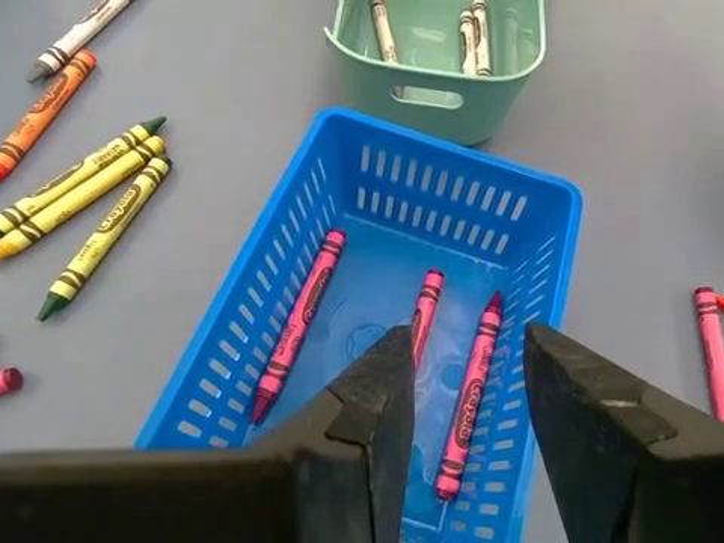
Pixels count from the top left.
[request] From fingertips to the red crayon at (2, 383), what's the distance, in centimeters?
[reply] Distance is 18.8 cm.
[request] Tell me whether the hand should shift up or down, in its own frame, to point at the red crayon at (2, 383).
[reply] For pointing at the red crayon at (2, 383), the required vertical shift in the gripper frame is down.
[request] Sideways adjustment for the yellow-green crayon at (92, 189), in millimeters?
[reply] 163 mm left to line up with the yellow-green crayon at (92, 189).
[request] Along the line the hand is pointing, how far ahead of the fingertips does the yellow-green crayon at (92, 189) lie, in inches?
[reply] Roughly 5.1 in.
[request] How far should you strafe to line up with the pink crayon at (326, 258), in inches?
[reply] Probably 2.1 in left.
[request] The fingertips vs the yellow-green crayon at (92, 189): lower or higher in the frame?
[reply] In the frame, the fingertips appear lower than the yellow-green crayon at (92, 189).
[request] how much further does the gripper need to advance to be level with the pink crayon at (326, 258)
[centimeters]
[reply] The pink crayon at (326, 258) is 11.3 cm ahead.
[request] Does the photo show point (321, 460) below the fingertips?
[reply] Yes.
